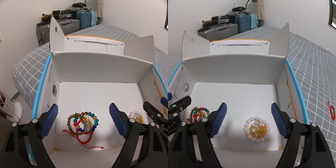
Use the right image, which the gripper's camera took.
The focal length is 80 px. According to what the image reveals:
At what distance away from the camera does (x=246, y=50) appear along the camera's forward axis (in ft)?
1.32

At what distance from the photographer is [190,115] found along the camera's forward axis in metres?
0.19

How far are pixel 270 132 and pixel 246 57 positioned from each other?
0.699 feet

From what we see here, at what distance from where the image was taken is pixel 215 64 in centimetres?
21.3

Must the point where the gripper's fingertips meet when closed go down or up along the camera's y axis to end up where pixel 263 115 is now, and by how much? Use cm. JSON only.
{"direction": "down", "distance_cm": 5.5}

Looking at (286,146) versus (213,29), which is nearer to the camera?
(286,146)

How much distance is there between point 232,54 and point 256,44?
0.26m

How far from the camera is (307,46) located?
672mm

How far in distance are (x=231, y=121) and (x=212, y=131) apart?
156 mm

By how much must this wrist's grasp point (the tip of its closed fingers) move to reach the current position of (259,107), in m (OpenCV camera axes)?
(0.024, 0.033, 0.104)

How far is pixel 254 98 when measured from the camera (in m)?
0.25

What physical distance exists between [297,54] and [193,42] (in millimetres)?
690

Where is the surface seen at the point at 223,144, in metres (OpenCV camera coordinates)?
(-0.075, 0.163, 0.157)

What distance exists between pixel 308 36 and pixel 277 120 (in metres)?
1.21

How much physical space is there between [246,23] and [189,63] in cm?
96.0

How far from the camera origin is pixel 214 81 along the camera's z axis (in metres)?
0.28

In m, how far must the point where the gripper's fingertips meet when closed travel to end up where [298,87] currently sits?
0.10

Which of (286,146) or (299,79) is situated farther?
(299,79)

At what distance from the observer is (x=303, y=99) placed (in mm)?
124

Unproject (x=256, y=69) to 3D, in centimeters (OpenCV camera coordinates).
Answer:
(1.4, -4.2, 23.2)

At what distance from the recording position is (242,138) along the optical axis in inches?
6.79

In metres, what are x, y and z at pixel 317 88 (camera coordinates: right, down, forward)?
(0.332, 0.023, 0.300)

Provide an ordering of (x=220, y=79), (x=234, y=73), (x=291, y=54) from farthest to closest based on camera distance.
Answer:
(x=291, y=54) > (x=220, y=79) > (x=234, y=73)

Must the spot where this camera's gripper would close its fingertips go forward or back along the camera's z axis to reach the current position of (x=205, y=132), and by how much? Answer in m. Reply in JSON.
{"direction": "back", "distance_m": 0.078}

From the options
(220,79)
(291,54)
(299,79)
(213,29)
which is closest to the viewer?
(220,79)

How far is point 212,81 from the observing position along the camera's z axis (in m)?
0.27

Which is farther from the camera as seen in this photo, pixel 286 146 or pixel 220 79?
pixel 220 79
